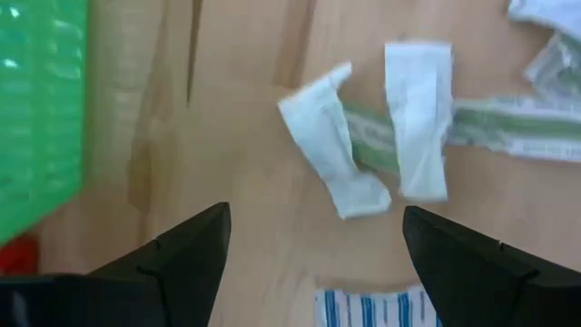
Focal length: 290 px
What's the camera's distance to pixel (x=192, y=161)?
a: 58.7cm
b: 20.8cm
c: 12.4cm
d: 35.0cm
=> c
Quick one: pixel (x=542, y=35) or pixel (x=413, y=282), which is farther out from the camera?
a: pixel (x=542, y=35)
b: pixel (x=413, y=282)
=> b
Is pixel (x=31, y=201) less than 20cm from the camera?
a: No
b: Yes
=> b
